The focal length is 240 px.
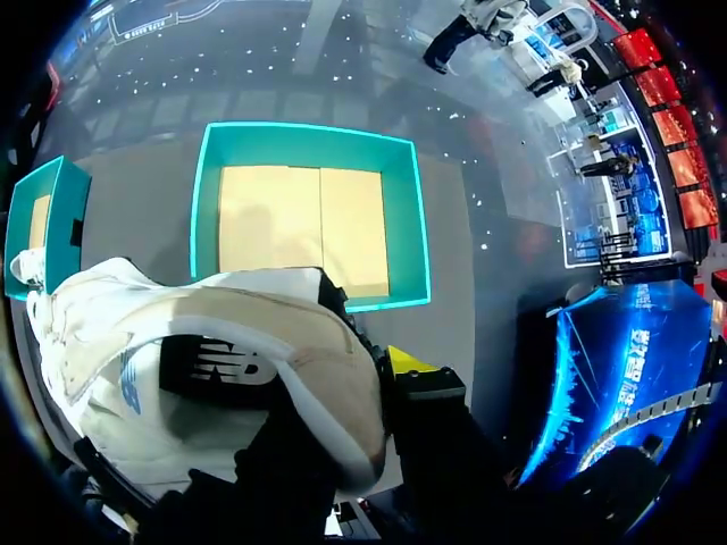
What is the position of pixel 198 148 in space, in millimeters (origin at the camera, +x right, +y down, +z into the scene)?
(-367, -244, 379)

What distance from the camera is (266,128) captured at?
321mm

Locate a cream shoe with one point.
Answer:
[210,369]

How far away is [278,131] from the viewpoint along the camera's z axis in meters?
0.33

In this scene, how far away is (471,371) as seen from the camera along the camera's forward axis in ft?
2.03

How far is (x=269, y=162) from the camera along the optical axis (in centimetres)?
42.5

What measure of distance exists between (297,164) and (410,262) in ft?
0.99

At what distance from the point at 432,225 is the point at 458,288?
7.23 inches

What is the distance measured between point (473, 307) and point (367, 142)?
0.51 meters

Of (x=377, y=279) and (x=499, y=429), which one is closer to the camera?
(x=377, y=279)

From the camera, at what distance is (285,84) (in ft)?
1.54

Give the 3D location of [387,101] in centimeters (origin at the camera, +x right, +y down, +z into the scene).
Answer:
(5.8, -48.6, 61.6)

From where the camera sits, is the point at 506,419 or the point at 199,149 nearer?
the point at 199,149

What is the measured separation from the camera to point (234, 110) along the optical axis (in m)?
0.41

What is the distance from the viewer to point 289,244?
1.459 ft

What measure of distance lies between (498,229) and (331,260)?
157.2 cm

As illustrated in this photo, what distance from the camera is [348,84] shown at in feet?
1.81

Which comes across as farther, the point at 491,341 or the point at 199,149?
the point at 491,341
